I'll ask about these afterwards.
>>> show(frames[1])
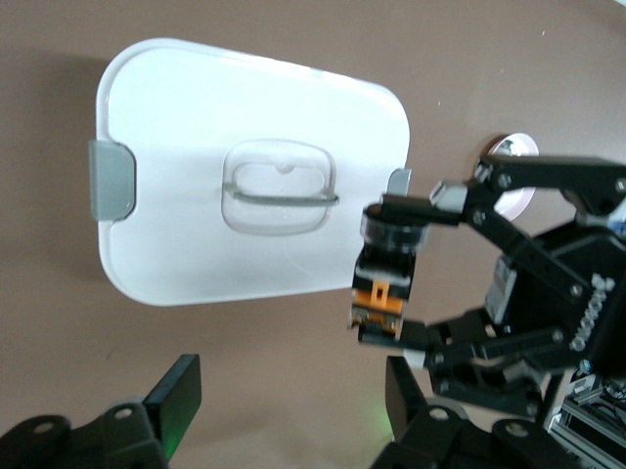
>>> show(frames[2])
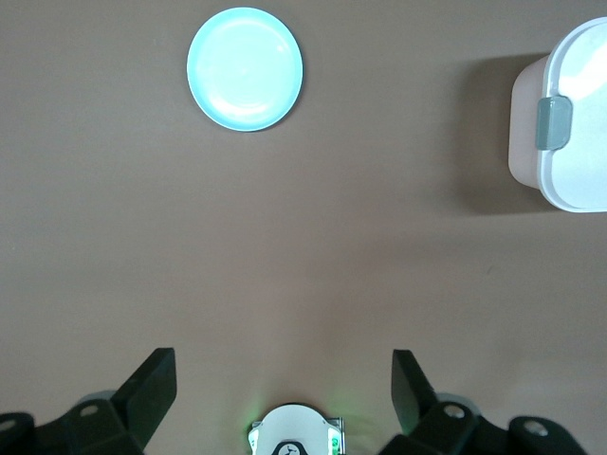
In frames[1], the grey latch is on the left.
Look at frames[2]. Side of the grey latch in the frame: right.
